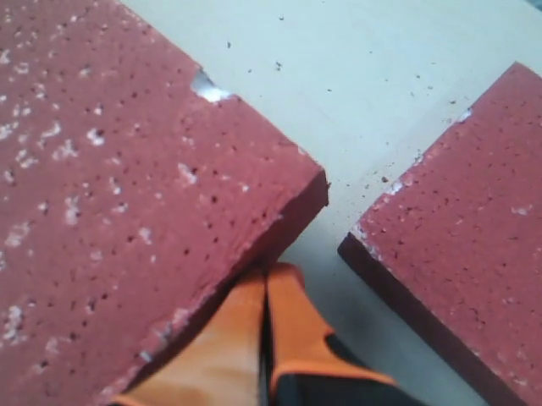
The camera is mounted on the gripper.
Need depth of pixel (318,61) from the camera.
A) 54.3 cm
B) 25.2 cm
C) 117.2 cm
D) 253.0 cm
B)
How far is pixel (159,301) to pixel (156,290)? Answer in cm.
0.3 cm
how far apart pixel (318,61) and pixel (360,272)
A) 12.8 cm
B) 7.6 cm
A)
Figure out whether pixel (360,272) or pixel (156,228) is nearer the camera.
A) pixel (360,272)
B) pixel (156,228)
B)
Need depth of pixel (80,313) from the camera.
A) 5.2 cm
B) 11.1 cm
B)
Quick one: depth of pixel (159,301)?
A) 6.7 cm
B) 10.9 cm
B)
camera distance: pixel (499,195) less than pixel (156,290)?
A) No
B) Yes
A)
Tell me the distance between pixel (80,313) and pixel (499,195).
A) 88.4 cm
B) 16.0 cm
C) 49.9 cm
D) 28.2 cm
B)
